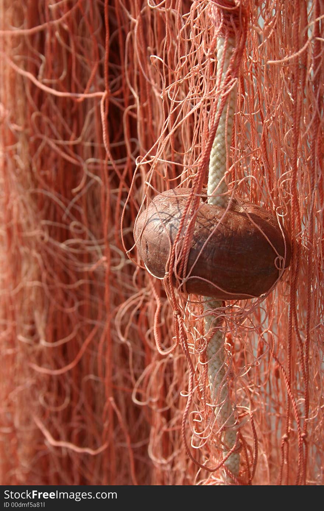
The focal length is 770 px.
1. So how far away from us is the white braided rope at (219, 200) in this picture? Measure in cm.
52.3 cm
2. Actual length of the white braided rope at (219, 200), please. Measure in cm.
30.0 cm
